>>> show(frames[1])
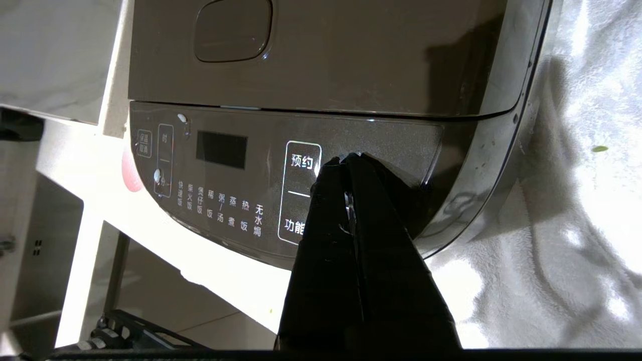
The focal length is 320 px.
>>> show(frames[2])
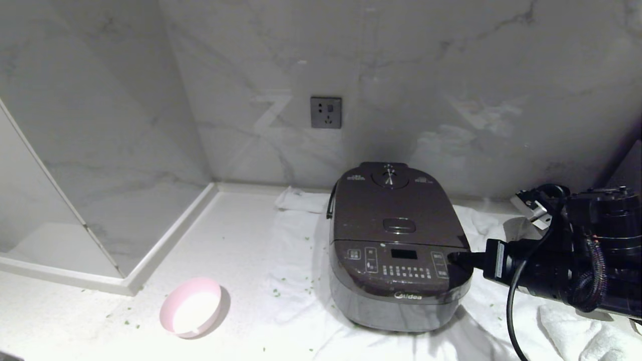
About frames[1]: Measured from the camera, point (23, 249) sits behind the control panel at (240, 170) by 816 mm.
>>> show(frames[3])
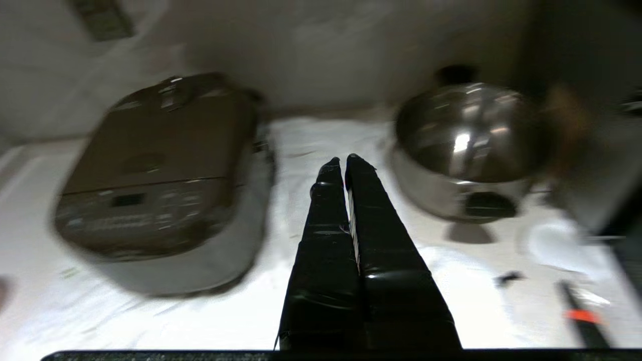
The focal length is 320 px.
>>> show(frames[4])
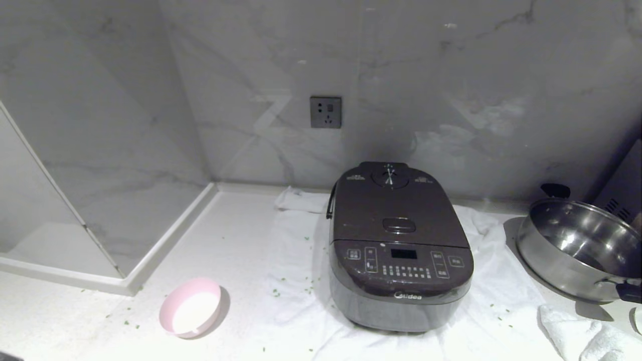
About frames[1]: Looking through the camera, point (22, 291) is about 1008 mm away.
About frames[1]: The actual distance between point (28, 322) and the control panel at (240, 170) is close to 1326 mm.
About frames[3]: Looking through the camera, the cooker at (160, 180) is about 408 mm away.
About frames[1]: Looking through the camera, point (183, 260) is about 513 mm away.
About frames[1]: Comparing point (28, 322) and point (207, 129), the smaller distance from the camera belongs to point (207, 129).
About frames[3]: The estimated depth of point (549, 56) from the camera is 544 mm.
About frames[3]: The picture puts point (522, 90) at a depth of 640 mm.
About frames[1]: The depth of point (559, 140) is 237 mm.
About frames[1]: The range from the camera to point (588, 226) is 226 mm.
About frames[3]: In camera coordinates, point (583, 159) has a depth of 477 mm.
